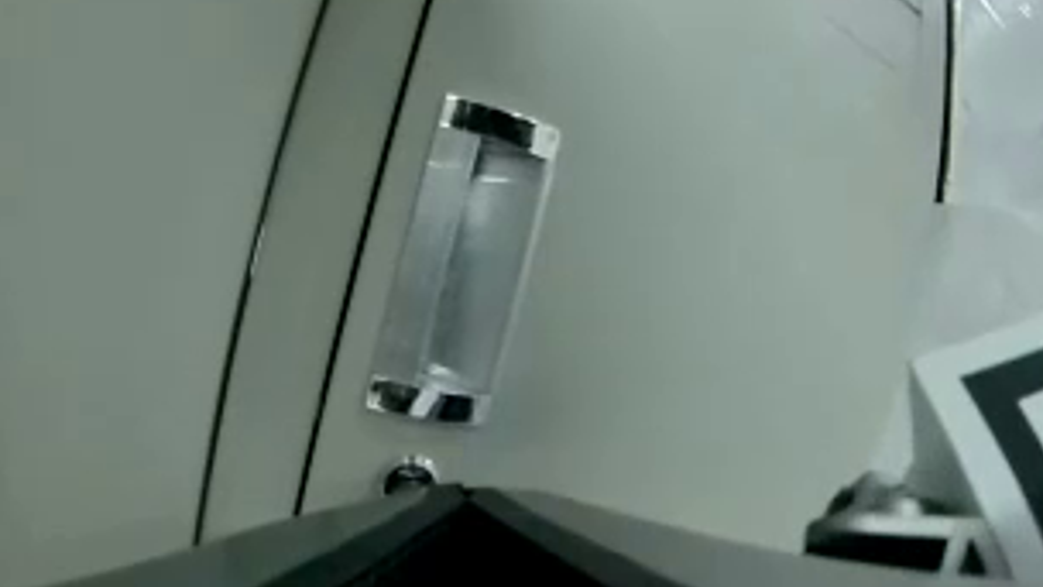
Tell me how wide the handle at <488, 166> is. 0.043 m
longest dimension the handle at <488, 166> 0.106 m
